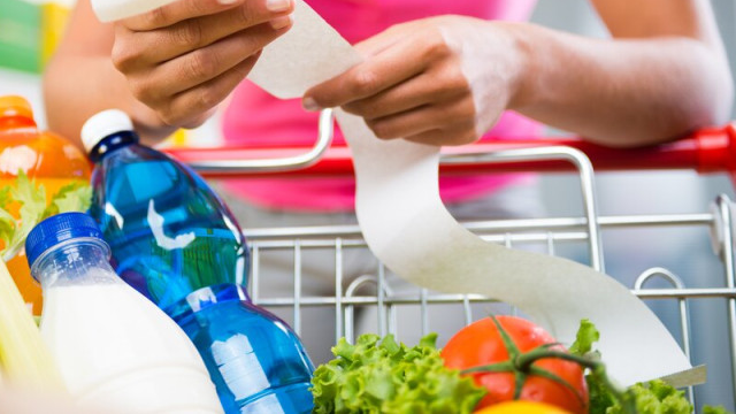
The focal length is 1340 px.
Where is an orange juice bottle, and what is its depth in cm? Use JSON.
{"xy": [29, 158], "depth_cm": 100.0}
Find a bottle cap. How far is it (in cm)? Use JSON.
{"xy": [61, 235], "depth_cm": 81.8}
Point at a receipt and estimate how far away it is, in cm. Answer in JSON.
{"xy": [404, 177], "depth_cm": 100.1}
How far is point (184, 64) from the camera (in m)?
0.934
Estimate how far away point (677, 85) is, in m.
1.140
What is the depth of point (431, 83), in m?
0.961
